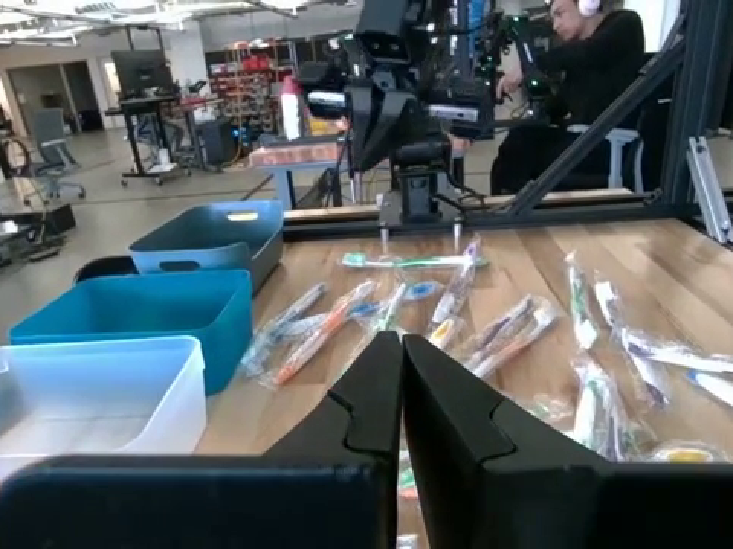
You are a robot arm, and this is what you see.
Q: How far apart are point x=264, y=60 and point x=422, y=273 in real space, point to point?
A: roughly 449.8 cm
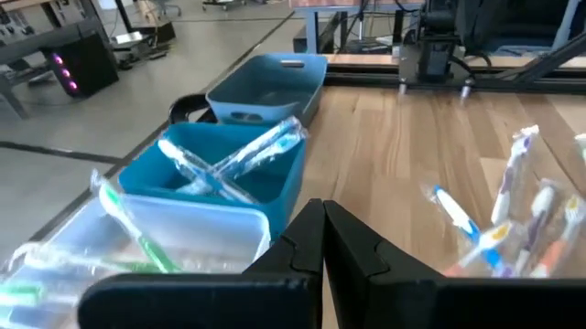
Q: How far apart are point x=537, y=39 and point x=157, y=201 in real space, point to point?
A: roughly 198.0 cm
